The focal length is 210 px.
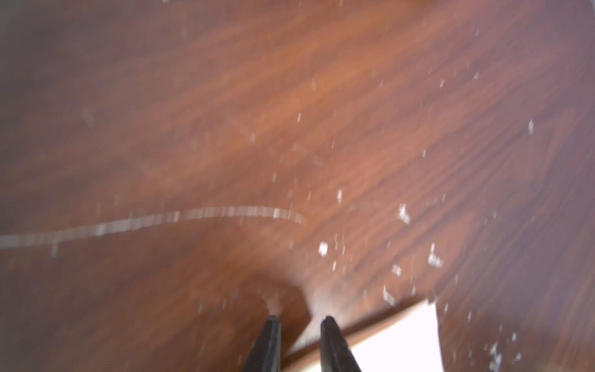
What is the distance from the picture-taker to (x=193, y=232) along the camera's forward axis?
0.09m

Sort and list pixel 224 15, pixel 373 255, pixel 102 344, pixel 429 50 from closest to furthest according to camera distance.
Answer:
1. pixel 102 344
2. pixel 224 15
3. pixel 373 255
4. pixel 429 50

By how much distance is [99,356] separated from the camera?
0.247 feet

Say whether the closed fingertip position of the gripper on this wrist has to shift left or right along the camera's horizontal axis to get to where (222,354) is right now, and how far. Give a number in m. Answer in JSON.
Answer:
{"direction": "left", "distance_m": 0.032}

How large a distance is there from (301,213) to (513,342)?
18.9cm

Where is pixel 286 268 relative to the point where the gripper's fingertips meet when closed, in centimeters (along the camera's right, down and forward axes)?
(-0.5, -1.7, 0.5)

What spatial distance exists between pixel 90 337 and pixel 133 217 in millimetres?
42

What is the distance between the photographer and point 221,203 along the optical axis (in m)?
0.09

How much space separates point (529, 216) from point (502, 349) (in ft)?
0.33

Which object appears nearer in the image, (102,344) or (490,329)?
(102,344)

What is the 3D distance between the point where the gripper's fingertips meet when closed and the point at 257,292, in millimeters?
20

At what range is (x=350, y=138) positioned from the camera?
0.12m

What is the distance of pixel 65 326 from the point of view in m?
0.07

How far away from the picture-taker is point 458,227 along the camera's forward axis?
143 mm

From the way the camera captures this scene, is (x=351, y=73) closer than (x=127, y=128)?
No

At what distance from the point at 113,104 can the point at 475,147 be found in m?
0.22

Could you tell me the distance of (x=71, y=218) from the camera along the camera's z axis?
0.247ft

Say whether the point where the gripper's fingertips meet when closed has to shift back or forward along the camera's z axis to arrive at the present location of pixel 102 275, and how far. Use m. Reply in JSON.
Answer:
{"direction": "back", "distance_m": 0.018}

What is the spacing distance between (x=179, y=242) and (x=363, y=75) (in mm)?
128

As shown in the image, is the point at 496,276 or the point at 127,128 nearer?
the point at 127,128

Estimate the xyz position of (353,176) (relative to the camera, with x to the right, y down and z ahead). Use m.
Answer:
(0.032, -0.009, 0.117)

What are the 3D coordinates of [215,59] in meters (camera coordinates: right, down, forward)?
(-0.037, -0.057, 0.095)

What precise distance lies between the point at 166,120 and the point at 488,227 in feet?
0.70

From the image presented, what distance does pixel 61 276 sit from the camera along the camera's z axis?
0.241ft

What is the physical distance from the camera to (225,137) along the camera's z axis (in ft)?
0.31

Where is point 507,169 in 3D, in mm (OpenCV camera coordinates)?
(168, -19, 166)

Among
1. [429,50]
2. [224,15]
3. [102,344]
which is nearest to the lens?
[102,344]
